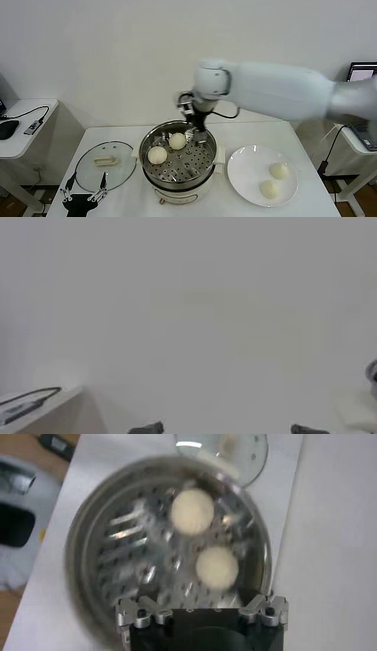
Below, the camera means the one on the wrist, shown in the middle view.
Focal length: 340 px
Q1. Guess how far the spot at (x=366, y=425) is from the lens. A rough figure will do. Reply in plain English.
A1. The z-distance from the camera to the spot at (x=366, y=425) is 30 centimetres.

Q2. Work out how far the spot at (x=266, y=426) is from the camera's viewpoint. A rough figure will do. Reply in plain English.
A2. Measured from the camera, the spot at (x=266, y=426) is 66 centimetres away.

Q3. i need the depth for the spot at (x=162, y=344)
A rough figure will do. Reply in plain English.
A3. The spot at (x=162, y=344) sits 69 centimetres from the camera.

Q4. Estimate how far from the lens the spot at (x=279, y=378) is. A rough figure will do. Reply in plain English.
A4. The spot at (x=279, y=378) appears at a camera distance of 65 centimetres.

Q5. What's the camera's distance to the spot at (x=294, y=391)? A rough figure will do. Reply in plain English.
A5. Along the camera's viewing axis, the spot at (x=294, y=391) is 65 centimetres out.

